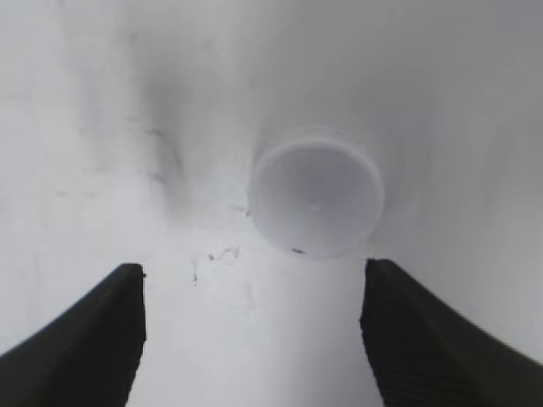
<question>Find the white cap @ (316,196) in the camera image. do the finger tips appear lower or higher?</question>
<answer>lower</answer>
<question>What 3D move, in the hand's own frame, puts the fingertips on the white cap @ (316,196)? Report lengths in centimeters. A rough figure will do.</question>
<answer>2 centimeters to the right, then 2 centimeters up, then 2 centimeters forward</answer>
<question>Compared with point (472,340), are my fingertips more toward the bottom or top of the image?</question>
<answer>top</answer>
